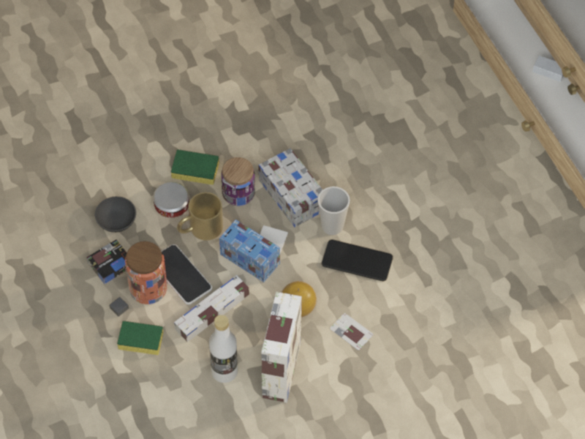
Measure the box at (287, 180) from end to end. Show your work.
True span ≈ 17.3 cm
Opposite edges: (270, 158), (314, 216)
Apparent span = √((314 − 270)² + (216 − 158)²) = 73 px
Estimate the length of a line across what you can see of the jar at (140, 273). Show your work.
True span ≈ 8.5 cm
Opposite edges: (127, 275), (165, 270)
Apparent span = √((165 − 127)² + (275 − 270)²) = 38 px
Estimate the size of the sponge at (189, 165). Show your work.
True span ≈ 10.8 cm
Opposite edges: (173, 163), (217, 170)
Apparent span = √((217 − 173)² + (170 − 163)²) = 45 px
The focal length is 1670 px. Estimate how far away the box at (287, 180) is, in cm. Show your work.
Distance from the camera = focal length × true span / apparent span = 1670 × 17.3 / 73 = 395.8 cm
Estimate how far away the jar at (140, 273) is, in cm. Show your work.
Distance from the camera = focal length × true span / apparent span = 1670 × 8.5 / 38 = 373.6 cm
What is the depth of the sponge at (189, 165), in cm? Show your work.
Distance from the camera = focal length × true span / apparent span = 1670 × 10.8 / 45 = 400.8 cm
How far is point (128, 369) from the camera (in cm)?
374.9
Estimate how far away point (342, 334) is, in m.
3.798
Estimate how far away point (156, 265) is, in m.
3.720
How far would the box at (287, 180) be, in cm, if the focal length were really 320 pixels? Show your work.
Distance from the camera = focal length × true span / apparent span = 320 × 17.3 / 73 = 75.8 cm
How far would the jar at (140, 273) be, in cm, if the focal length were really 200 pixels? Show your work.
Distance from the camera = focal length × true span / apparent span = 200 × 8.5 / 38 = 44.7 cm
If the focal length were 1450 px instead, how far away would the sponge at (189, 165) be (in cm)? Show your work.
Distance from the camera = focal length × true span / apparent span = 1450 × 10.8 / 45 = 348.0 cm
